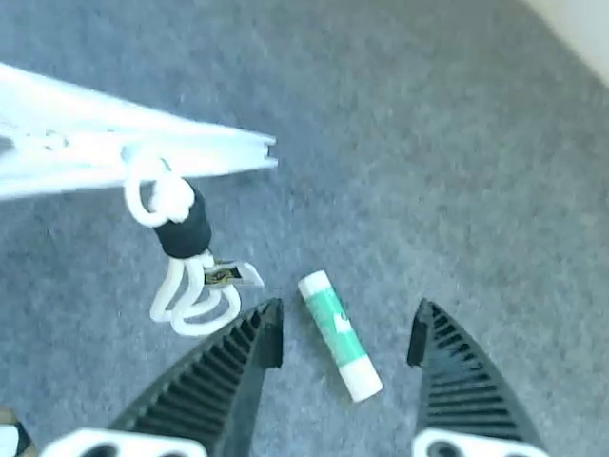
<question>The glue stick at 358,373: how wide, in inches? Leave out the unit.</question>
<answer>0.7</answer>
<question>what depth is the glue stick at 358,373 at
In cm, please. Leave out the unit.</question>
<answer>25.8</answer>
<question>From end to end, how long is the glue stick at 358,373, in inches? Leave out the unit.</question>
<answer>3.2</answer>
